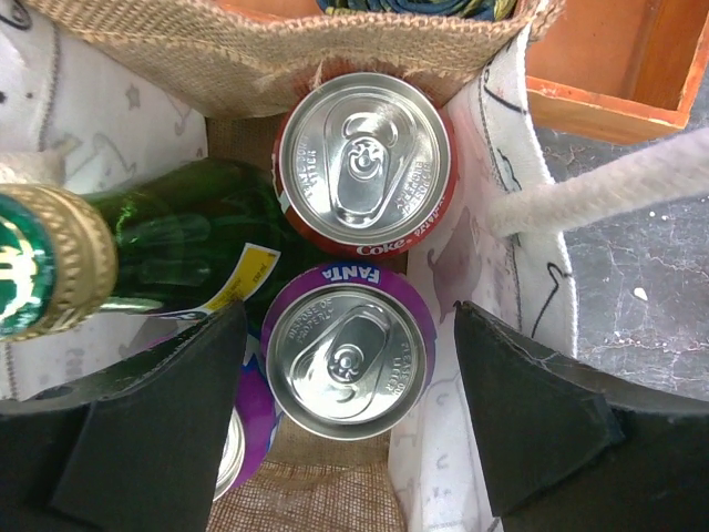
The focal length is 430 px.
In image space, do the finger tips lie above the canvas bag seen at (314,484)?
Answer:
yes
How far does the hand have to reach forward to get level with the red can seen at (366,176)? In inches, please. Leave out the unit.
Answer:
1.0
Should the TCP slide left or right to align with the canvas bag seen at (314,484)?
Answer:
left
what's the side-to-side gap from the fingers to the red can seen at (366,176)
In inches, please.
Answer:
right by 0.2
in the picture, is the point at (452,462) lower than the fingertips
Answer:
yes
